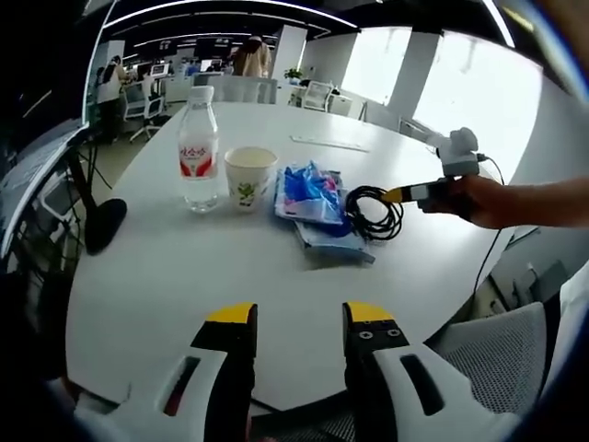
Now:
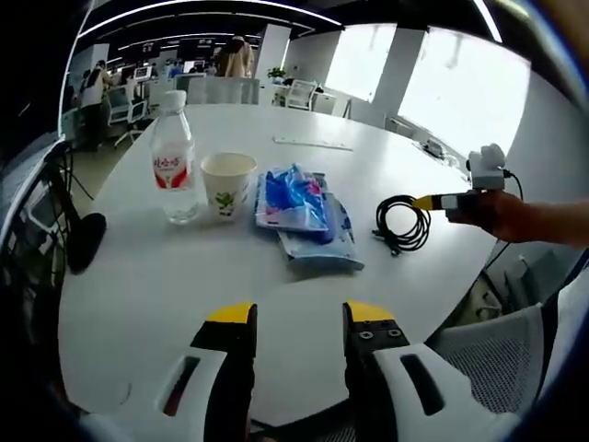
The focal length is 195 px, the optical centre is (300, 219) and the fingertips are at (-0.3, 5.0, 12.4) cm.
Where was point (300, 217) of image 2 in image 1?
[317, 209]
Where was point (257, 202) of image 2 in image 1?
[276, 194]
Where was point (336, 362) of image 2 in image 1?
[336, 356]
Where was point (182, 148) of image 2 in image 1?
[208, 140]
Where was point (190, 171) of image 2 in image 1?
[214, 162]
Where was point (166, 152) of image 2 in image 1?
[192, 142]
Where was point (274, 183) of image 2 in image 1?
[293, 178]
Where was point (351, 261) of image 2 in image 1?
[363, 254]
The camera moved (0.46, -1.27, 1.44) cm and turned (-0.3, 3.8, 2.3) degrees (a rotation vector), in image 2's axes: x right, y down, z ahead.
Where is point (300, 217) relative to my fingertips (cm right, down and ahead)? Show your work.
Same point in image 1: (317, 209)
Lens distortion: small
Without the rotation = (317, 209) rotated by (0.3, -3.8, -2.3) degrees = (304, 208)
Shift in y = 208 - 217 = -9 px, too small to triangulate
Depth ≈ 24.8 cm
Right of the camera = (x - centre x) × depth / focal length = (300 - 300) × 24.8 / 195 = 0.0 cm
Down from the camera = (y - centre y) × depth / focal length = (217 - 219) × 24.8 / 195 = -0.3 cm
Offset = (right, down, depth) - fingertips = (0.0, -0.3, 24.8) - (-0.3, 5.0, 12.4) = (0.3, -5.3, 12.4) cm
Between the fingers? no
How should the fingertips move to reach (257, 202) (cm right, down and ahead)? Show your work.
Same point in image 1: (276, 194)
Lens distortion: small
Without the rotation = (276, 194) rotated by (0.3, -3.8, -2.3) degrees = (262, 194)
Shift in y = 194 - 202 = -8 px, too small to triangulate
Depth ≈ 27.7 cm
Right of the camera = (x - centre x) × depth / focal length = (257 - 300) × 27.7 / 195 = -6.1 cm
Down from the camera = (y - centre y) × depth / focal length = (202 - 219) × 27.7 / 195 = -2.4 cm
Offset = (right, down, depth) - fingertips = (-6.1, -2.4, 27.7) - (-0.3, 5.0, 12.4) = (-5.8, -7.4, 15.3) cm
Between the fingers? no
